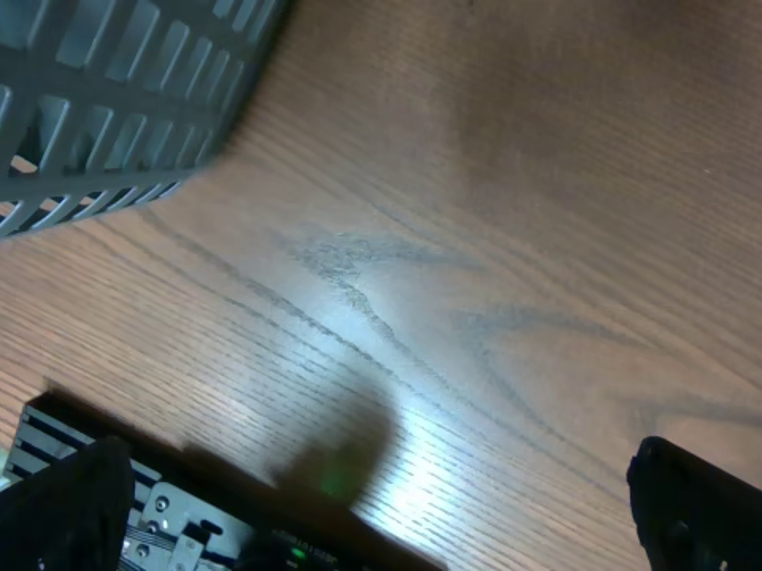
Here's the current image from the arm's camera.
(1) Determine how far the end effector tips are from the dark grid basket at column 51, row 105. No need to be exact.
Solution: 14 cm.
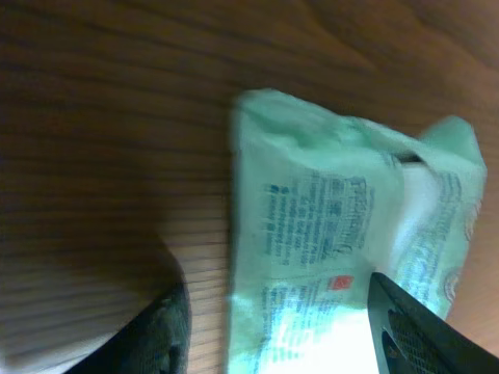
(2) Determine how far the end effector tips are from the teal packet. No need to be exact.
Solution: 4 cm.
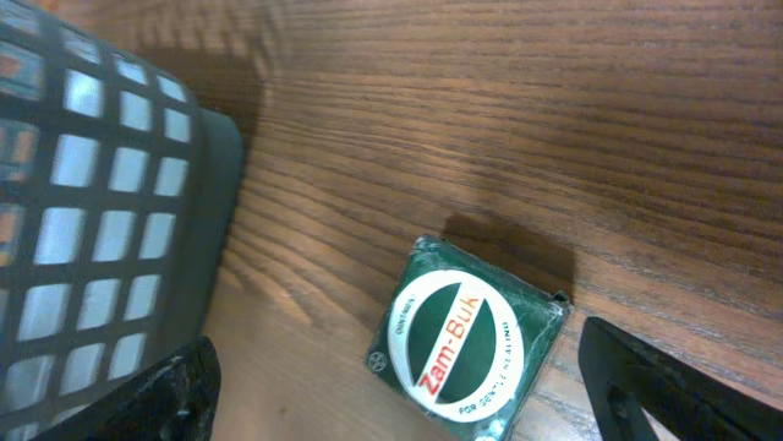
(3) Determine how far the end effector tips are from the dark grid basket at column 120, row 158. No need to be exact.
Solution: 17 cm.
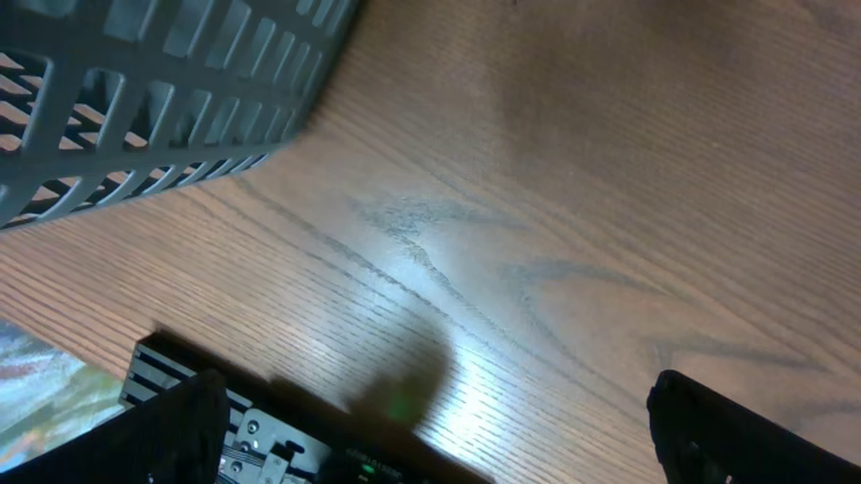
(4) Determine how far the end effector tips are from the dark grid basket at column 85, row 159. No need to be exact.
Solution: 14 cm.
